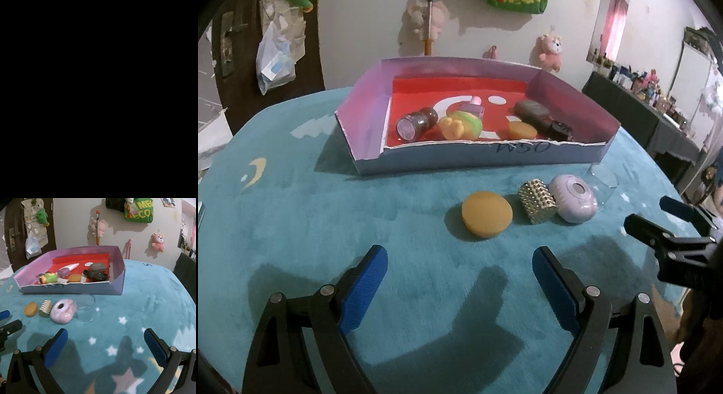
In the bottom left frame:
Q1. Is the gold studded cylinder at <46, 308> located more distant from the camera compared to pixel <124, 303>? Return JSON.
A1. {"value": false}

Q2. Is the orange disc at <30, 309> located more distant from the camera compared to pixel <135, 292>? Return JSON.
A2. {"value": false}

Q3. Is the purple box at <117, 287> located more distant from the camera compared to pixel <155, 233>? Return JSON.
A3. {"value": false}

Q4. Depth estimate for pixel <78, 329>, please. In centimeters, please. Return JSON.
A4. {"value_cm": 14.7}

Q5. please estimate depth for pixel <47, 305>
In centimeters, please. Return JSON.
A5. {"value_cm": 16.6}

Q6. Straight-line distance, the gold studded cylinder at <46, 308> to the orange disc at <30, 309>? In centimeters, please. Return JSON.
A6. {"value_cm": 5.0}

